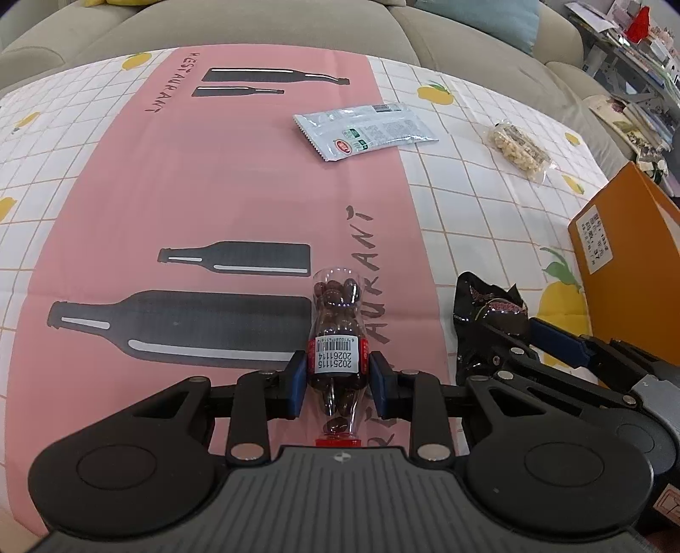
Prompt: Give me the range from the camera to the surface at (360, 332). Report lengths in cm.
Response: 15.1 centimeters

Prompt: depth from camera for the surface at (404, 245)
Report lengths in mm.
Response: 225 millimeters

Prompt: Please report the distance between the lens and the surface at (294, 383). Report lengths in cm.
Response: 10.7 centimeters

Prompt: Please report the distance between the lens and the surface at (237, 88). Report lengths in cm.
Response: 28.8 centimeters

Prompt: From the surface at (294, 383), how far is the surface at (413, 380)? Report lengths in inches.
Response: 1.6 inches

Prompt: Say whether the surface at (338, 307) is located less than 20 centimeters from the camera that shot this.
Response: Yes

